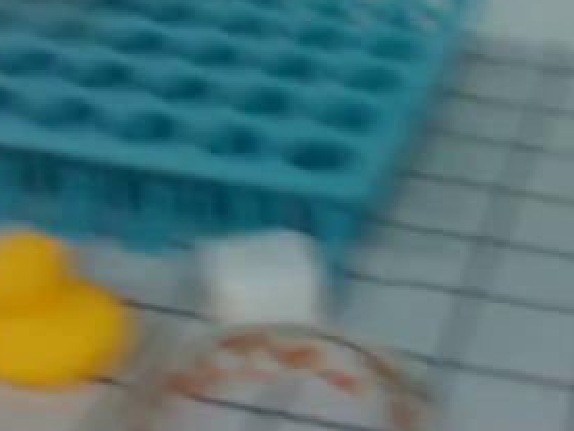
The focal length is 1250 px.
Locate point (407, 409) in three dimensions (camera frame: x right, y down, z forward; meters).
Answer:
(0.035, 0.057, 0.368)

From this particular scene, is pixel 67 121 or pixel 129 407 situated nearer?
pixel 129 407

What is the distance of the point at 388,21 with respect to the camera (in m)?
0.531

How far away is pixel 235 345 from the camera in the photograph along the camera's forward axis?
392 mm

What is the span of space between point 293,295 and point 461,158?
0.142 metres

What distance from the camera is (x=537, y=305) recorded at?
1.424 ft

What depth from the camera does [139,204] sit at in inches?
17.59

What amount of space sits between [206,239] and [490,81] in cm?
19.2

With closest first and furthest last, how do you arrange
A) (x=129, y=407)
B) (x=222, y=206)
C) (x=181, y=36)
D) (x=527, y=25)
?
(x=129, y=407), (x=222, y=206), (x=181, y=36), (x=527, y=25)

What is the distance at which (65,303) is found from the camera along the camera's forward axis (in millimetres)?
393

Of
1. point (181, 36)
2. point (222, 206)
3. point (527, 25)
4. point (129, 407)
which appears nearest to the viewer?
point (129, 407)

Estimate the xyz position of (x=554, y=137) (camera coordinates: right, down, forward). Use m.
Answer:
(0.116, -0.034, 0.537)

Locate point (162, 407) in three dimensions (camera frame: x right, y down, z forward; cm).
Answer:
(-3.6, 5.7, 37.8)

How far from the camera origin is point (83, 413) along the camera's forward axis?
0.384 metres

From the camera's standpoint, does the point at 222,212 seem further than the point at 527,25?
No

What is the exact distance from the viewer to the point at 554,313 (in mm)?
431

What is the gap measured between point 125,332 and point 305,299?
59mm

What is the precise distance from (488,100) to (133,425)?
0.876 feet

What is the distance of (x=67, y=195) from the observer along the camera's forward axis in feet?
1.476

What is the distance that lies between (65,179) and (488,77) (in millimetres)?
225

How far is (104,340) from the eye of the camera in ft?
1.294

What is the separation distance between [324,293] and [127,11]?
172 mm

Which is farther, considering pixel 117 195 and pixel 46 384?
pixel 117 195
